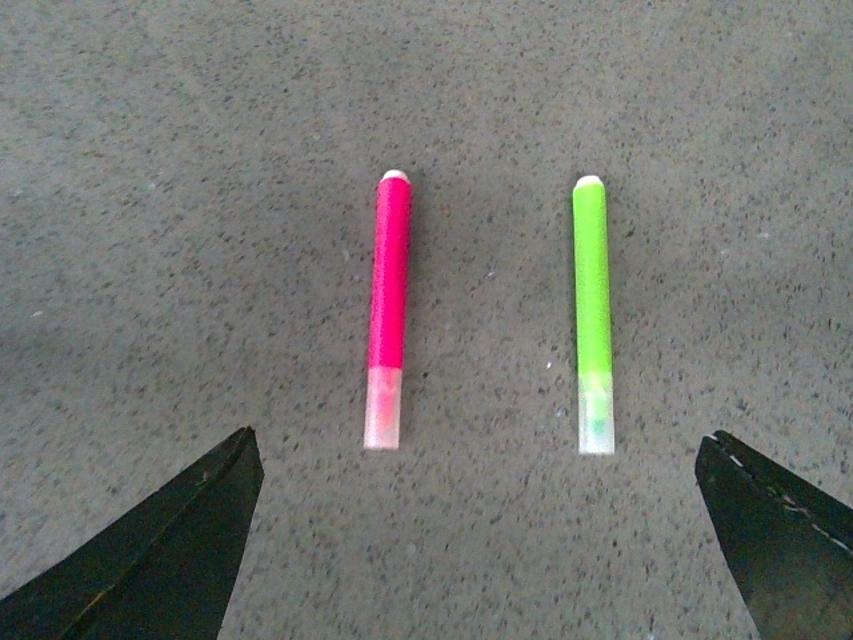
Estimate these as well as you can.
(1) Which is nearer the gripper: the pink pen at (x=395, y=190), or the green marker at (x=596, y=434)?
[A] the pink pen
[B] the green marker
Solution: [B] the green marker
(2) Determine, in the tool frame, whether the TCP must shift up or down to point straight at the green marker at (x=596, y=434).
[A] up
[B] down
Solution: [B] down
